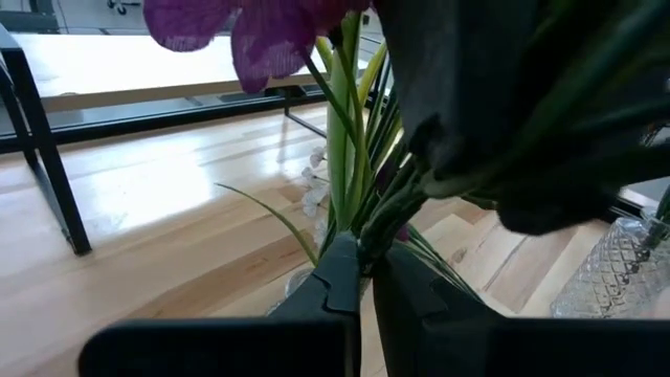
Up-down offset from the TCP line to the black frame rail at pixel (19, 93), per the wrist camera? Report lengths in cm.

I'd say 4 cm up.

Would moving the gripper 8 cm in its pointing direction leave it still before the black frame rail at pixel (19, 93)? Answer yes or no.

Yes

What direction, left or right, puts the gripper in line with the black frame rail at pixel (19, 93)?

My answer: left.

